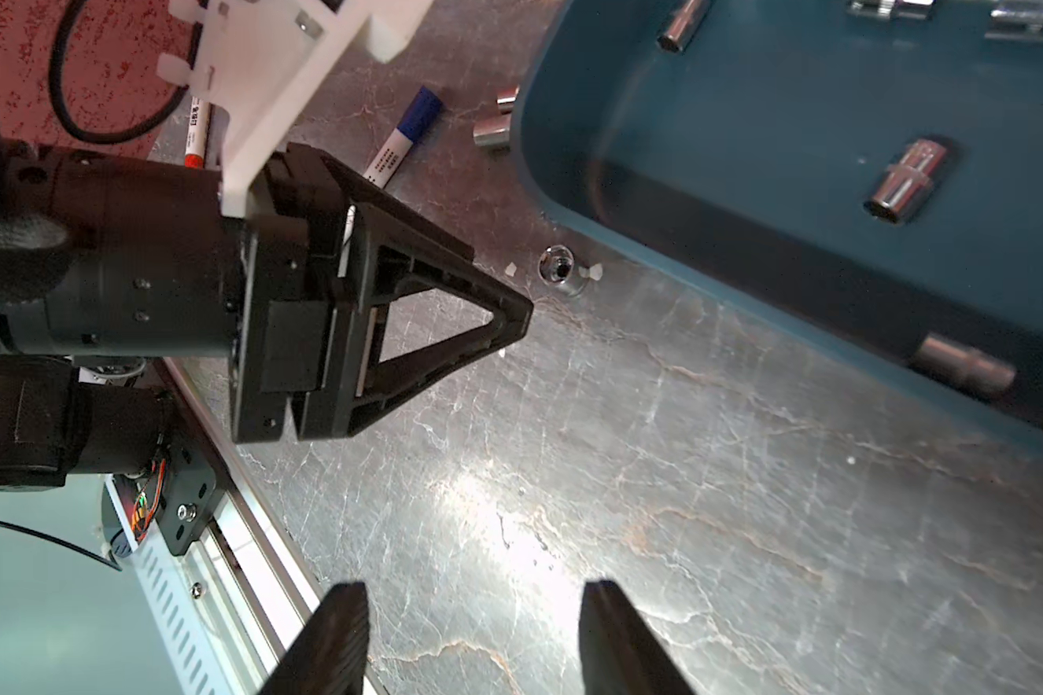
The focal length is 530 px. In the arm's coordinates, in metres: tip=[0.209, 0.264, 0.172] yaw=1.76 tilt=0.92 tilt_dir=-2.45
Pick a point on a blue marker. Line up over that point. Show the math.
Blue marker: at (424, 108)
Going straight down, the gripper lands at: (674, 548)
Offset right in the picture ≈ -0.126 m
Offset up in the picture ≈ 0.246 m
Picture right, in the arm's axes = (cos(yaw), sin(yaw)) = (cos(1.76), sin(1.76)) = (-0.188, 0.982)
Picture up, in the arm's axes = (-sin(yaw), cos(yaw)) = (-0.982, -0.188)
Move = offset right × picture right + offset up × picture up = -0.126 × (-0.188, 0.982) + 0.246 × (-0.982, -0.188) = (-0.218, -0.170) m
Target = tip + move = (0.209, 0.264) + (-0.218, -0.170) = (-0.009, 0.094) m
Distance to move = √((-0.218)² + (-0.170)²) = 0.276 m
Lined up already (within 0.02 m)? 0.276 ≥ 0.02, so no
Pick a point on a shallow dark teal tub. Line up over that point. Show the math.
Shallow dark teal tub: at (713, 156)
Going straight down, the gripper lands at: (674, 548)
Offset right in the picture ≈ 0.037 m
Offset up in the picture ≈ 0.161 m
Picture right, in the arm's axes = (cos(yaw), sin(yaw)) = (cos(1.76), sin(1.76)) = (-0.188, 0.982)
Picture up, in the arm's axes = (-sin(yaw), cos(yaw)) = (-0.982, -0.188)
Move = offset right × picture right + offset up × picture up = 0.037 × (-0.188, 0.982) + 0.161 × (-0.982, -0.188) = (-0.165, 0.006) m
Target = tip + move = (0.209, 0.264) + (-0.165, 0.006) = (0.044, 0.270) m
Distance to move = √((-0.165)² + 0.006²) = 0.165 m
Lined up already (within 0.02 m)? 0.165 ≥ 0.02, so no
